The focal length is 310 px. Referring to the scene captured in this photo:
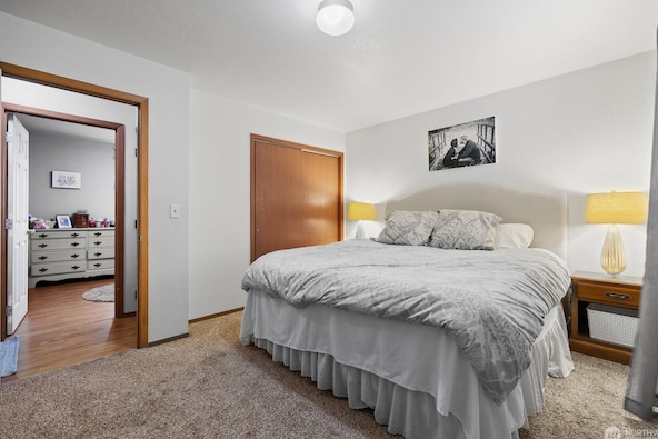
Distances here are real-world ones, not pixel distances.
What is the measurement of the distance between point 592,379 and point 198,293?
3.26m

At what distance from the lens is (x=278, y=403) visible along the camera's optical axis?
1.72 m

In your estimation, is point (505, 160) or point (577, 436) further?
point (505, 160)

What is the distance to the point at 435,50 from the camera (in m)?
2.38

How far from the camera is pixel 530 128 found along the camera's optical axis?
3.01 m

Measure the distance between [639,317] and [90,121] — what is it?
4766mm

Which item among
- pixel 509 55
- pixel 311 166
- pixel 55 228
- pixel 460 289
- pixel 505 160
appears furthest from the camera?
pixel 55 228

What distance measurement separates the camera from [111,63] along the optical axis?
2.38m

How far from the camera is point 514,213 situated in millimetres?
3087

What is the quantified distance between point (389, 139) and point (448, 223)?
66.1 inches

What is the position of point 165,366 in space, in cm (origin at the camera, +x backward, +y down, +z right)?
(-219, 102, -114)

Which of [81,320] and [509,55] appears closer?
[509,55]

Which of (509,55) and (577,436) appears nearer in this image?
(577,436)

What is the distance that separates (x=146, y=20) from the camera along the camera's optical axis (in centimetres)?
205

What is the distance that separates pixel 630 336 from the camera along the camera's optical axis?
7.09 feet

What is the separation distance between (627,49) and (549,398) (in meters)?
2.62

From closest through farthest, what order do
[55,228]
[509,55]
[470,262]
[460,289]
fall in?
1. [460,289]
2. [470,262]
3. [509,55]
4. [55,228]

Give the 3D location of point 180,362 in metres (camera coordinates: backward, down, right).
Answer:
(-2.24, 1.02, -1.06)

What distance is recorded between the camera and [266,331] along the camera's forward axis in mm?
2267

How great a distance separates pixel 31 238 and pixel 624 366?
7.00 m

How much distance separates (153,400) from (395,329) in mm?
1417

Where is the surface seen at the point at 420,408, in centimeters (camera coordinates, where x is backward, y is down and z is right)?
(-142, 86, 42)

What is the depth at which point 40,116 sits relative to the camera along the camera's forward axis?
3060mm
